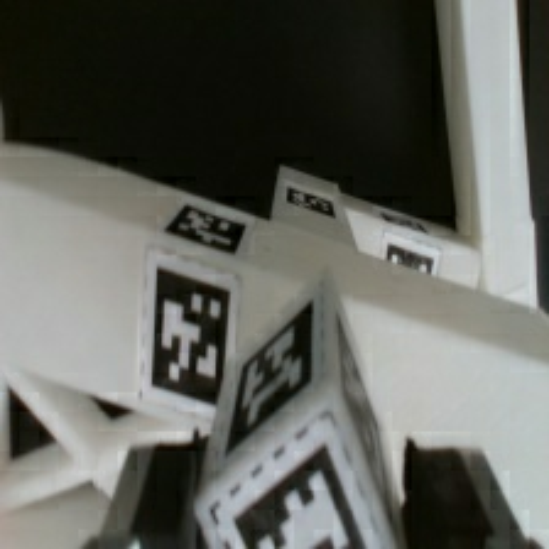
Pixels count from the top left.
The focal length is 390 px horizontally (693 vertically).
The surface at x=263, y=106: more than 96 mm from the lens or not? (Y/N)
Y

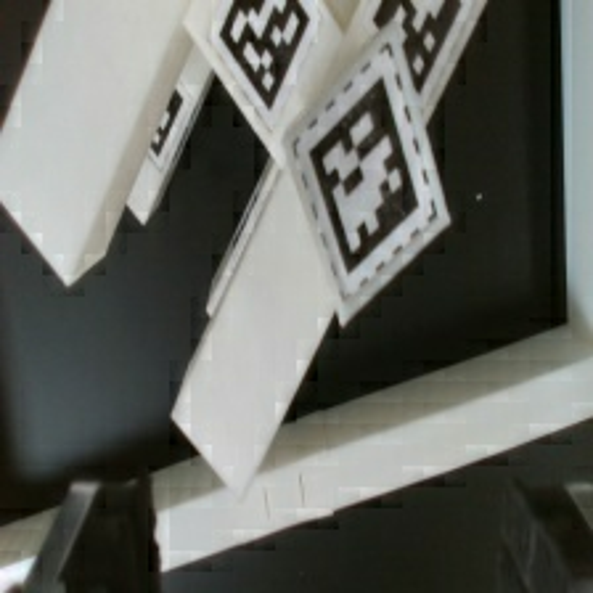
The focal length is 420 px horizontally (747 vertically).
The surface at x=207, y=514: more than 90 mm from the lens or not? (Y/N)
Y

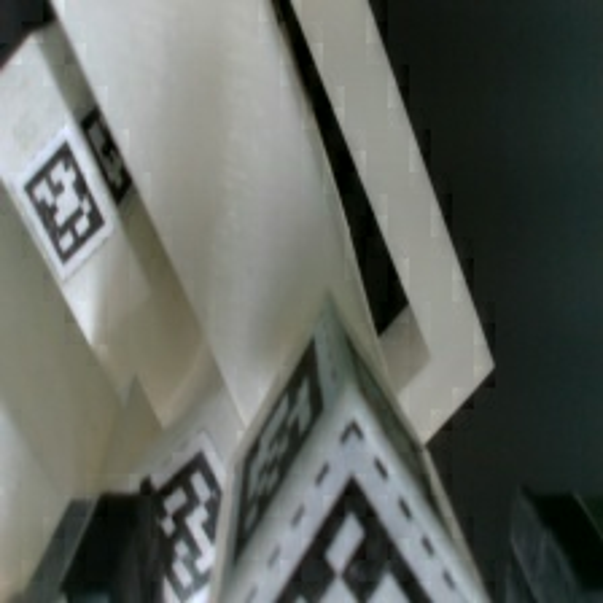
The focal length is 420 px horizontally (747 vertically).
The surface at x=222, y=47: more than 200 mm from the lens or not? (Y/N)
N

